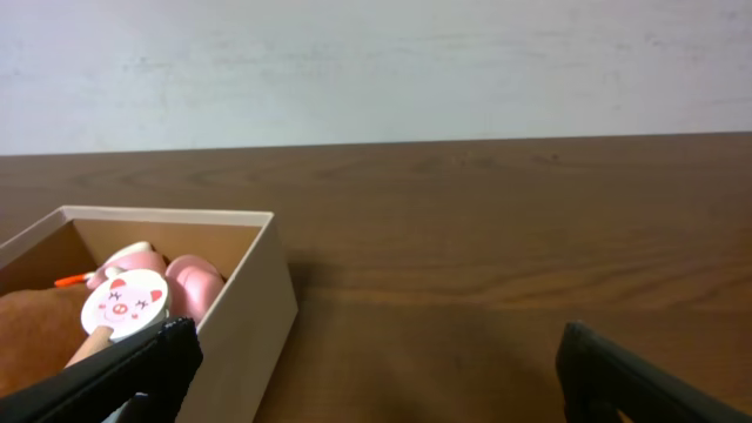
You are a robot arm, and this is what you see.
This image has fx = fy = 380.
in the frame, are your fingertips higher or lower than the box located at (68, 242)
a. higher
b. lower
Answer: b
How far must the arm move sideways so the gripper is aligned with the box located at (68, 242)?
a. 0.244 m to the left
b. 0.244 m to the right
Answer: a
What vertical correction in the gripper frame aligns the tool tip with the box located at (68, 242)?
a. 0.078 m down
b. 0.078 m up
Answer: a
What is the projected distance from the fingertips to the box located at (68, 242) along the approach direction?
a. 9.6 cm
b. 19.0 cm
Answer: b
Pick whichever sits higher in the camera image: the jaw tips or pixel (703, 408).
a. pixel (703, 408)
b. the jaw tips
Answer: b
